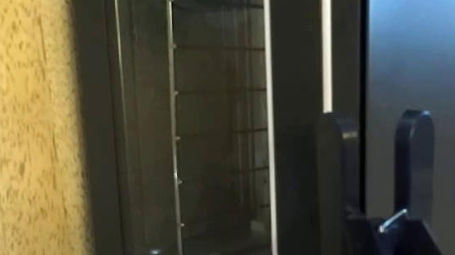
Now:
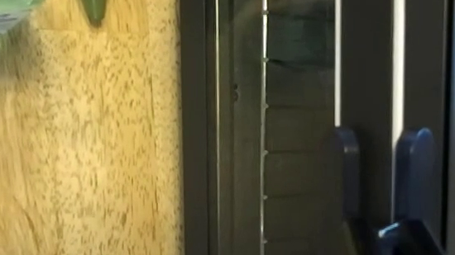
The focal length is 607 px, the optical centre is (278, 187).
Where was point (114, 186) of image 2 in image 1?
[9, 134]
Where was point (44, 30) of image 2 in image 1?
out of view
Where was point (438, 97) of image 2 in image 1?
[354, 34]
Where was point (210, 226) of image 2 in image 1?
[118, 170]
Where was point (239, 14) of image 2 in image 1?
out of view
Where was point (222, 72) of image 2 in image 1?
[121, 11]
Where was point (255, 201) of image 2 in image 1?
[166, 143]
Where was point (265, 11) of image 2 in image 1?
out of view
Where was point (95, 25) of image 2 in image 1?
out of view
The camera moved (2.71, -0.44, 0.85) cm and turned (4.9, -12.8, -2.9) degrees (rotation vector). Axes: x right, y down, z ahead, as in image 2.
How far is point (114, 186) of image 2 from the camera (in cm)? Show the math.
In image 1: (9, 134)
Lens distortion: small
Without the rotation = (9, 134) rotated by (-4.9, 12.8, 2.9) degrees = (161, 179)
Parallax in x = 161 − 114 = 47 px
Pixels from centre = 161 − 278 = -117 px
Depth = (focal length × move right − pixels from centre × move ahead) ÷ parallax = (607 × 2.71 − (-117) × 0.85) ÷ 47 = (1644.97 − (-99.45)) ÷ 47 = 1744.42 ÷ 47 = 37.1 cm
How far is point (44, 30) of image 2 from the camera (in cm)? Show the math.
In image 1: out of view, so can't triangulate
Depth ≈ 33.9 cm
